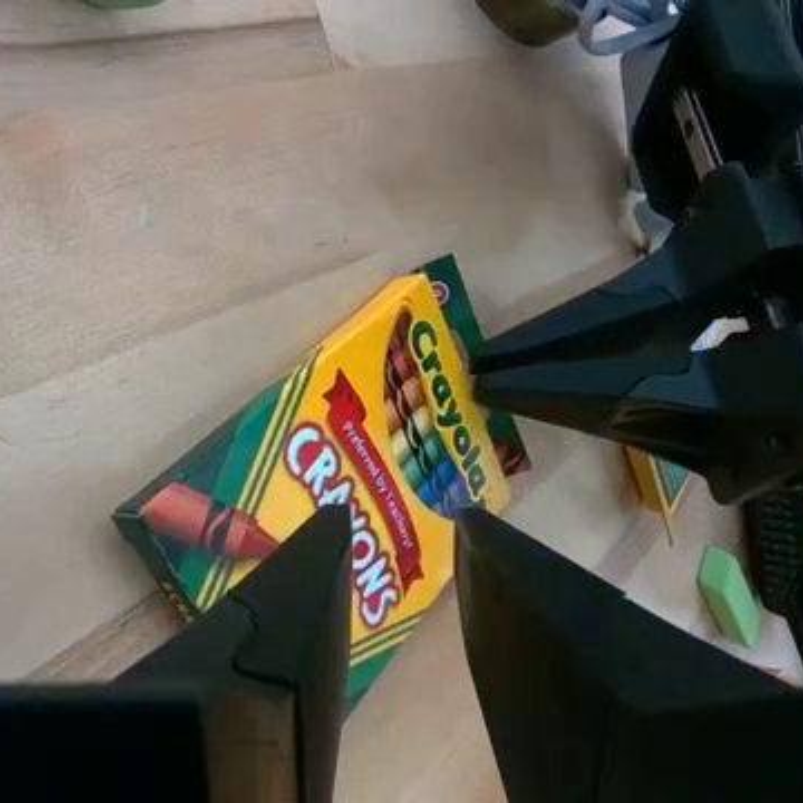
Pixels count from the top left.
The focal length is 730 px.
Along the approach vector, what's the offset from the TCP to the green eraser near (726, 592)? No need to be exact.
Approx. 7 inches.
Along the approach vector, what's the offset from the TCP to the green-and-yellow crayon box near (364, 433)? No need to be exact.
Approx. 2 inches.
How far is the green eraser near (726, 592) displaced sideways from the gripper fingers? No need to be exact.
I'd say 7 inches to the right.
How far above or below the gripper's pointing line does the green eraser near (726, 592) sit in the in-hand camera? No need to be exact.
Just 5 inches down.
